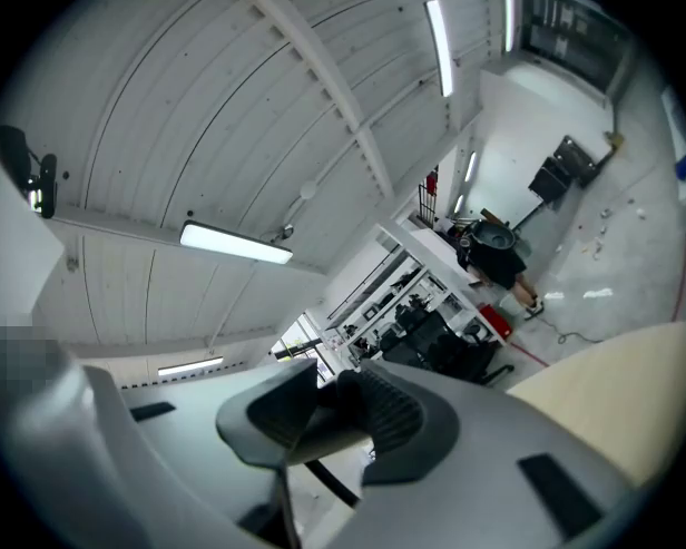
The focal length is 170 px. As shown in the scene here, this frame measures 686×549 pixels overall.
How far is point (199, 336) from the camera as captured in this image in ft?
7.263

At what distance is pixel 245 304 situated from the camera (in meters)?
2.507

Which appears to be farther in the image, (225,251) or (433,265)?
(433,265)

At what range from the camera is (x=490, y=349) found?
110.9 centimetres

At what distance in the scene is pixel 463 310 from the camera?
2.139 m

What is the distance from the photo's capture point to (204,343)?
221.8 centimetres

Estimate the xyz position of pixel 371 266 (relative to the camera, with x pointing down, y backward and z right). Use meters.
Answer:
(-0.385, -8.141, 1.404)

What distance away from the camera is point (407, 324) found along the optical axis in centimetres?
196.2

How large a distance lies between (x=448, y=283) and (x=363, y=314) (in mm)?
1341

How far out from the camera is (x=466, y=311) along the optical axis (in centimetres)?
203.8

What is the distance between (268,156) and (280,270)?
1485 millimetres

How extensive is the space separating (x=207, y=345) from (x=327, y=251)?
2.717 m

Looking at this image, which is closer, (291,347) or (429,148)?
(429,148)

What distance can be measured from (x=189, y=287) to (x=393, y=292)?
8.780 ft

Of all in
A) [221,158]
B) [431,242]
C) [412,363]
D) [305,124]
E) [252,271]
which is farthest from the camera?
[431,242]

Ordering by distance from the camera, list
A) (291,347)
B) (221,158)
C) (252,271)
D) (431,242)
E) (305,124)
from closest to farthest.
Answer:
(221,158)
(305,124)
(252,271)
(431,242)
(291,347)

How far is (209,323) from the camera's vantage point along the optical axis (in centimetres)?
219.7

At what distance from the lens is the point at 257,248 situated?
1518 mm

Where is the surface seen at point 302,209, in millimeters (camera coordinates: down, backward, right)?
(-820, -2002, -513)

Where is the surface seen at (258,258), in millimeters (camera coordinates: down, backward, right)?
(-165, -1626, -877)

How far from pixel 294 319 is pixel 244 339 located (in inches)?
44.32

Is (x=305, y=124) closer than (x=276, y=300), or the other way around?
(x=305, y=124)

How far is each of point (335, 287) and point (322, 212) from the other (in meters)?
6.449
